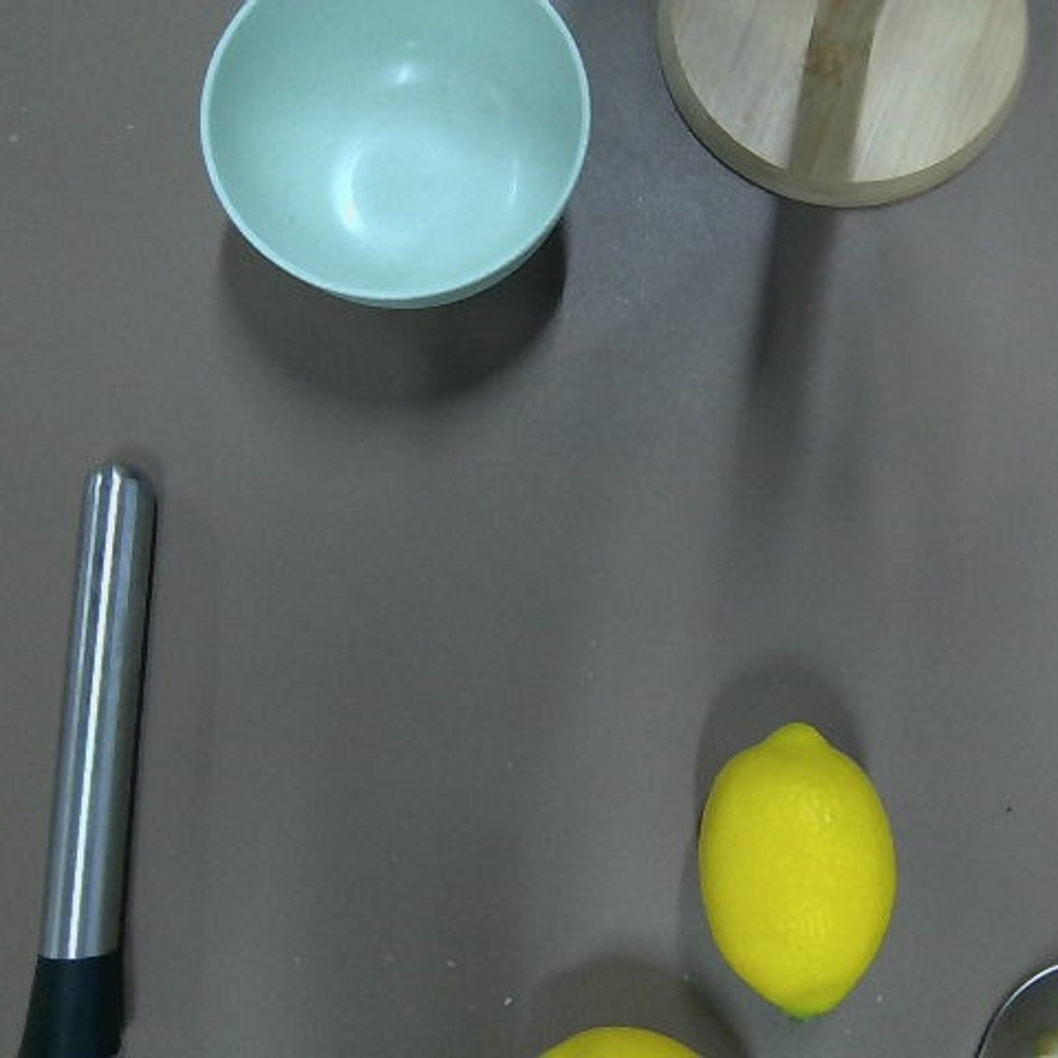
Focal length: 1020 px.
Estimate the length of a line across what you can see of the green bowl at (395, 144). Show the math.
Real size ≈ 13.0 cm
Opposite edges: (203, 153), (585, 153)
Apparent size = 585 − 203 = 382 px
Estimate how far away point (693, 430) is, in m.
0.394
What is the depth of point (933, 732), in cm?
38.0
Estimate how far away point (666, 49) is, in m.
0.407
